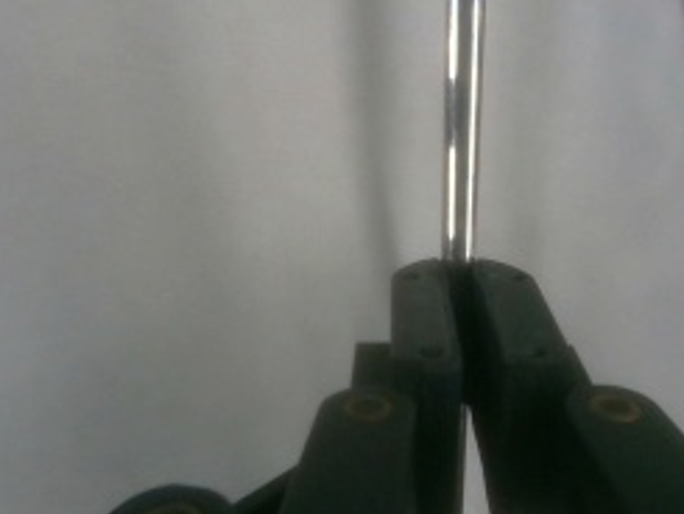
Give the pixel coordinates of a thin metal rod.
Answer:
[462,87]

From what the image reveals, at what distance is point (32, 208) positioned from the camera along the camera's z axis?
0.444ft

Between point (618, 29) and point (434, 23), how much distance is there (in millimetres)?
44

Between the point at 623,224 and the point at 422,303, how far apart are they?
78mm

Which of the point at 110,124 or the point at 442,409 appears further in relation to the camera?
the point at 110,124

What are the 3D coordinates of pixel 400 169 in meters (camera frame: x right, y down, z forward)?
(0.014, -0.020, 0.137)

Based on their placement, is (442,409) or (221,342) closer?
(442,409)

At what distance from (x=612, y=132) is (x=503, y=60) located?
31 mm

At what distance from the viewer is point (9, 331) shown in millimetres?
136

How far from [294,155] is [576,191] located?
66 millimetres

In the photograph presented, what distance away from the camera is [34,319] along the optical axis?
137mm

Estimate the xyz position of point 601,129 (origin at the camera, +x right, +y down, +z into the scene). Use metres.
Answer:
(0.061, -0.030, 0.137)

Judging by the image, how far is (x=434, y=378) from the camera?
70mm

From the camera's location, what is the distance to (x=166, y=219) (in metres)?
0.136

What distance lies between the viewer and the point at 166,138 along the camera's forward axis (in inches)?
5.33

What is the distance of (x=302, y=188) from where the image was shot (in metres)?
0.137

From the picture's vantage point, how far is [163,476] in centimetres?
13.9
